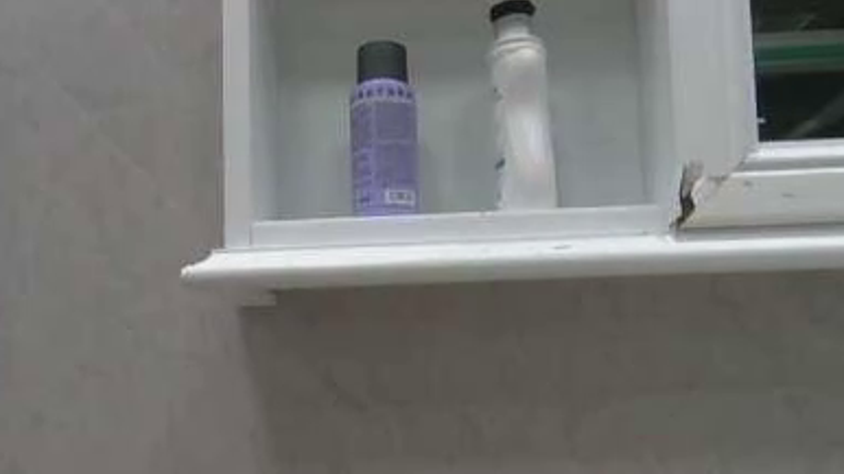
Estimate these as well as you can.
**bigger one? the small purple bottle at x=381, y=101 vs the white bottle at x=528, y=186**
The white bottle

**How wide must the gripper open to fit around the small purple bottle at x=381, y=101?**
4 centimetres

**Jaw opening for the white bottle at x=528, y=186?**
4 centimetres

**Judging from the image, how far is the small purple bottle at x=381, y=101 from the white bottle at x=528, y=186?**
11 centimetres

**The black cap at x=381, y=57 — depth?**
56 centimetres

